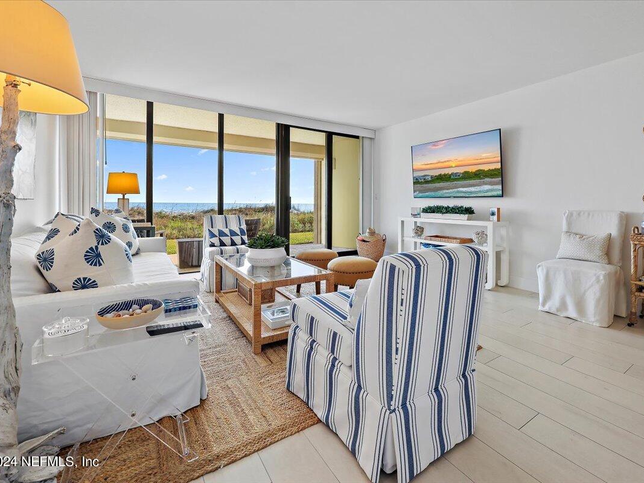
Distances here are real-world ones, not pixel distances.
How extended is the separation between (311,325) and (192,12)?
8.17ft

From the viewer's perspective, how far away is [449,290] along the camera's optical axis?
1.21 meters

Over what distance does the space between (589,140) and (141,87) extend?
5117 millimetres

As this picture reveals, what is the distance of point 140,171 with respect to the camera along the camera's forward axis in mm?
4662

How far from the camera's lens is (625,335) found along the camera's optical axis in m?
2.54

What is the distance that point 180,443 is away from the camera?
1.41 metres

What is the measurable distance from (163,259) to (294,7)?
243cm

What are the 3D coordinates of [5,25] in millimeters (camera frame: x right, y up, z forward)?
(-809, 554, 884)

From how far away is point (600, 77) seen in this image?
3.18m

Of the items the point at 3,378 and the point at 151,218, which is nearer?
the point at 3,378

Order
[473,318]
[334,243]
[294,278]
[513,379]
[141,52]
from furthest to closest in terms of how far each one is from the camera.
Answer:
1. [334,243]
2. [141,52]
3. [294,278]
4. [513,379]
5. [473,318]

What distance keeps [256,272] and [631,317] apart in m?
3.24

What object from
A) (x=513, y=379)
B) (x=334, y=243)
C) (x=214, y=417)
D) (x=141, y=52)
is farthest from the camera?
(x=334, y=243)

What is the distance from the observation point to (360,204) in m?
6.40

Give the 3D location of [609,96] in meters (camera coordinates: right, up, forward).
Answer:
(2.86, 1.43, 3.13)

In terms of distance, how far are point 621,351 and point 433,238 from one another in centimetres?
263

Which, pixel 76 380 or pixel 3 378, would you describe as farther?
pixel 76 380

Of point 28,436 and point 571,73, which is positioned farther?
point 571,73

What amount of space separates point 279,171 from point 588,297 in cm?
440

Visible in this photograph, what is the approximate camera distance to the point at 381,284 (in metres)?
1.09

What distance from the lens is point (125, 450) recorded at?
140 centimetres

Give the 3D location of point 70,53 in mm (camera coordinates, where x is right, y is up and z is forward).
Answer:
(-765, 574, 1043)

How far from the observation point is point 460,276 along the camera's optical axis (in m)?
1.23
